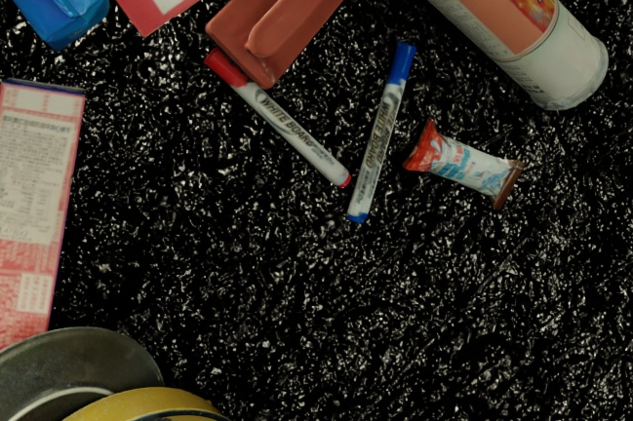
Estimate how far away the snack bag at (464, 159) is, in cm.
72.0
